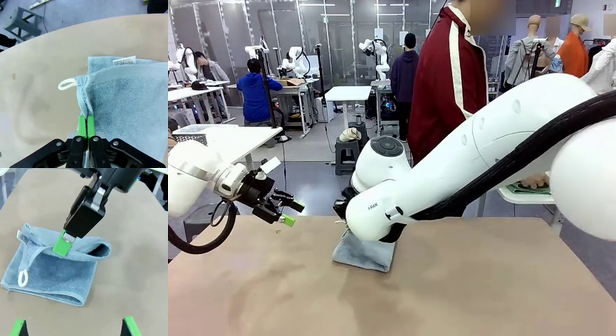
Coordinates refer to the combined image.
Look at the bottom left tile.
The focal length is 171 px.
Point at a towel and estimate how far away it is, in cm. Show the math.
Position in the image: (51, 273)
Edge pixels: (14, 255), (94, 273)
Size in pixels = sqrt((94 - 14)^2 + (273 - 255)^2) = 82 px
Real size ≈ 18.1 cm
Depth = focal length * real size / size in pixels = 171 * 18.1 / 82 = 37.7 cm
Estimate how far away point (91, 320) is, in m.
0.30
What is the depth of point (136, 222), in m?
0.50
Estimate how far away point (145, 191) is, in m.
0.68
